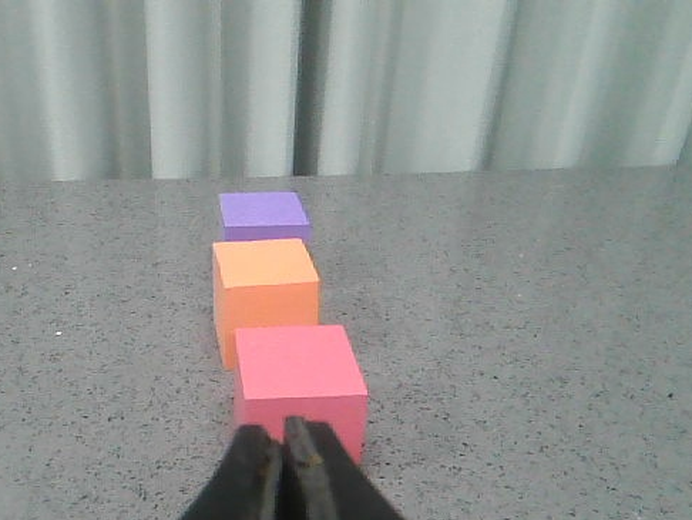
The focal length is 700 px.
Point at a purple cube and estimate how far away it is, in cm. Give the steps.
Position in the image: (252, 214)
Endpoints: (222, 216), (306, 216)
Size in pixels = 306 - 222 = 84 px
Real size: about 6.1 cm
Depth = focal length * real size / size in pixels = 700 * 6.1 / 84 = 50.8 cm
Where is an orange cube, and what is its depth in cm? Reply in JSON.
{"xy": [265, 278], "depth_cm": 42.2}
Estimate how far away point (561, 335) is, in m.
0.494
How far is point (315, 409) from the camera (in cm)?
33.3
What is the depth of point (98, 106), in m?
0.689
